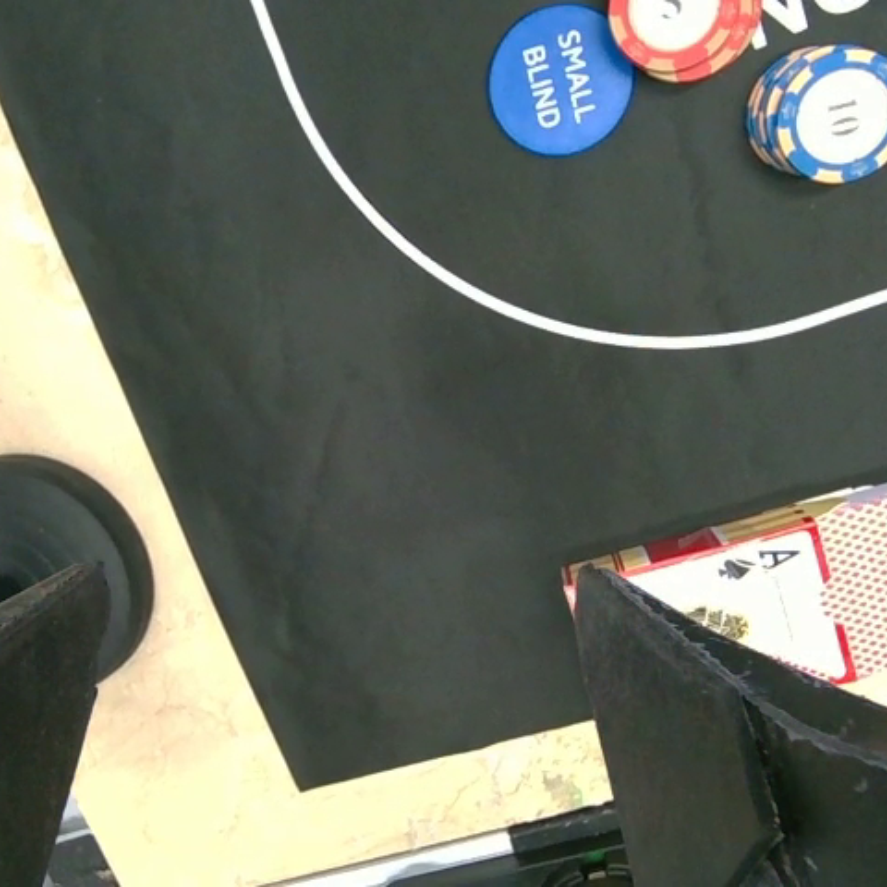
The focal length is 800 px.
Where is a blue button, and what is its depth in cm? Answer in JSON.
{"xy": [560, 80], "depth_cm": 27.1}
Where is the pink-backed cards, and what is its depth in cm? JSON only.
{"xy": [863, 573], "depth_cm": 27.9}
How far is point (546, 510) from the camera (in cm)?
31.1
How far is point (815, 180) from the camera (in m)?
0.270
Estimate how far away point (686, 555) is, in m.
0.287
